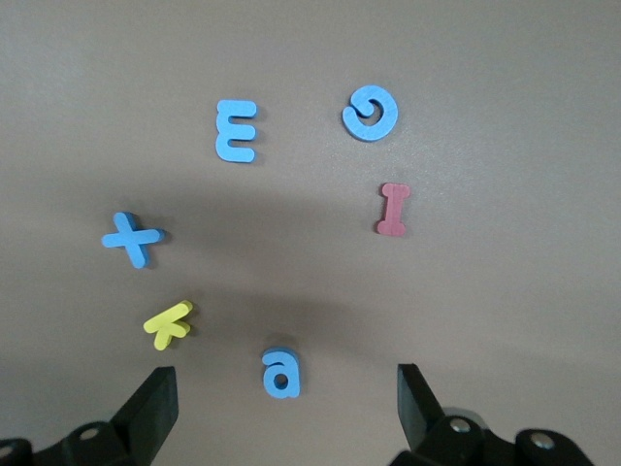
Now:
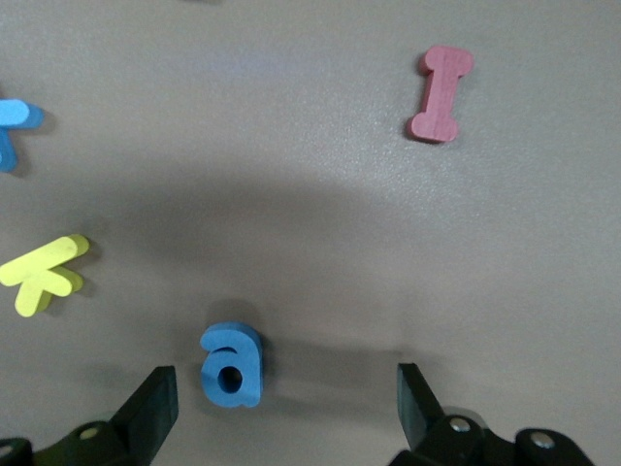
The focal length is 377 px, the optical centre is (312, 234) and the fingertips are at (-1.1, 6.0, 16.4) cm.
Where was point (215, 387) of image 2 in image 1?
[272, 387]
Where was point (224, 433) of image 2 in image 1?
[279, 414]
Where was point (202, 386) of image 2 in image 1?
[264, 386]
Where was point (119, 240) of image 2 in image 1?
[210, 302]
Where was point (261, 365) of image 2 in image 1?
[299, 372]
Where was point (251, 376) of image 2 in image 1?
[293, 378]
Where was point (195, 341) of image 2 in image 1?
[258, 359]
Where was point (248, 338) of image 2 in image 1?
[290, 356]
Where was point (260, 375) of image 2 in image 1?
[299, 377]
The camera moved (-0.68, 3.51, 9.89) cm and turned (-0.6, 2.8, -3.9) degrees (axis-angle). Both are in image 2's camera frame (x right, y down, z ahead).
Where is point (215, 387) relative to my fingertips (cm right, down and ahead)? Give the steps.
In image 1: (272, 387)
Lens distortion: small
Corrected for the turn = (272, 387) rotated by (0.6, -2.8, 3.9) degrees = (243, 380)
Disparity in x = 243 - 215 = 28 px
Pixels from centre = 243 - 312 = -69 px
Depth = (focal length · move right - pixels from centre · move ahead) / disparity = (377 · (-0.68) - (-69) · 9.89) / 28 = (-256.36 - (-682.41)) / 28 = 426.05 / 28 = 15.2 cm
Right of the camera = (x - centre x) · depth / focal length = (215 - 312) · 15.2 / 377 = -3.9 cm
Down from the camera = (y - centre y) · depth / focal length = (387 - 234) · 15.2 / 377 = 6.2 cm
From the fingertips = (right, down, depth) - fingertips = (-3.9, 6.2, 15.2) - (-1.1, 6.0, 16.4) = (-2.8, 0.2, -1.2) cm
Would closing now pinch that exact spot? maybe
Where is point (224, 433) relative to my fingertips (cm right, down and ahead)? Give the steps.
In image 1: (279, 414)
Lens distortion: small
Corrected for the turn = (279, 414) rotated by (0.6, -2.8, 3.9) degrees = (248, 407)
Disparity in y = 407 - 433 = -26 px
Pixels from centre = 407 - 234 = 173 px
Depth = (focal length · move down - pixels from centre · move ahead) / disparity = (377 · 3.51 - 173 · 9.89) / (-26) = (1323.27 - 1710.97) / (-26) = -387.7 / (-26) = 14.9 cm
Right of the camera = (x - centre x) · depth / focal length = (224 - 312) · 14.9 / 377 = -3.5 cm
Down from the camera = (y - centre y) · depth / focal length = (433 - 234) · 14.9 / 377 = 7.9 cm
From the fingertips = (right, down, depth) - fingertips = (-3.5, 7.9, 14.9) - (-1.1, 6.0, 16.4) = (-2.4, 1.9, -1.5) cm
Would closing now pinch that exact spot? no
